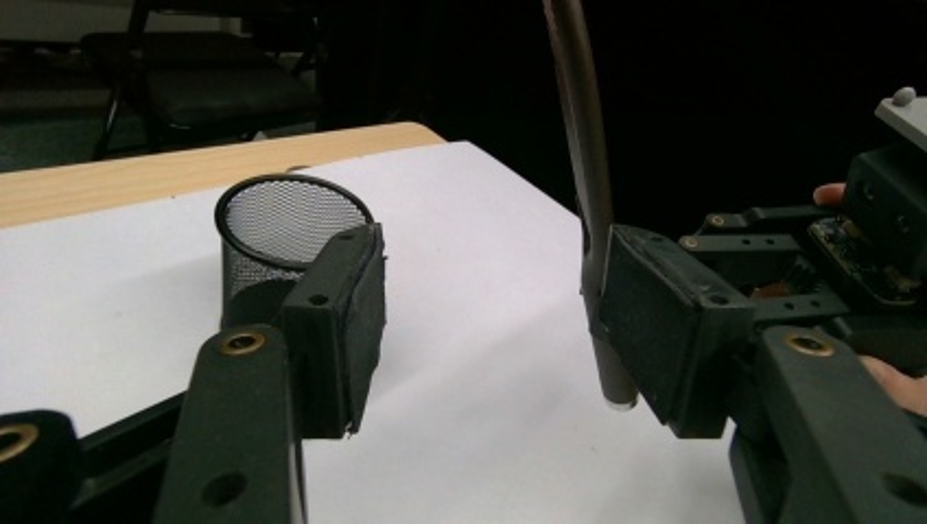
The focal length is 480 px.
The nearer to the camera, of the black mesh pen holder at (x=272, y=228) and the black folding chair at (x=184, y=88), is the black mesh pen holder.
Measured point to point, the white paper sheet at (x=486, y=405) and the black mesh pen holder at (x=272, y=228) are 0.193 m apart.
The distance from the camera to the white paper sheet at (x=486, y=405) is 0.342 m.
